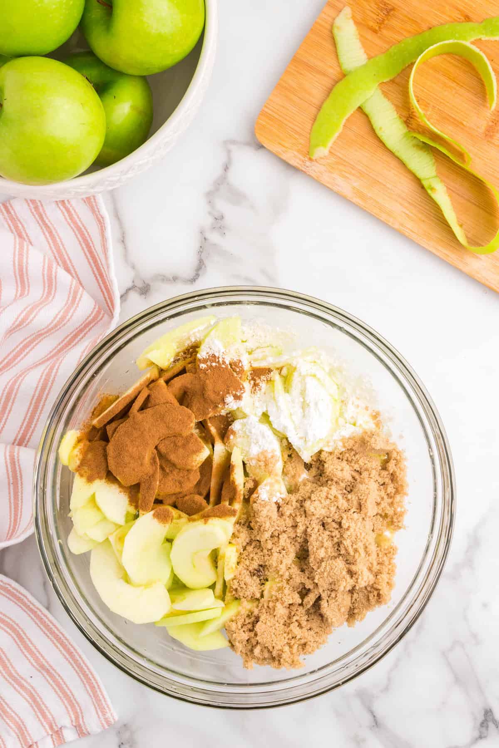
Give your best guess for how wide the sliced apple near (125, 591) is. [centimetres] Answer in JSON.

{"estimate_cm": 3.1}

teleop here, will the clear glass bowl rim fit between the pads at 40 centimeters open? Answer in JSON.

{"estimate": true}

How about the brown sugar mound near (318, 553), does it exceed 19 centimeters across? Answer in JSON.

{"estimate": false}

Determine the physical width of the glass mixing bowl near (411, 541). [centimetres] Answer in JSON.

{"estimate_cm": 27.1}

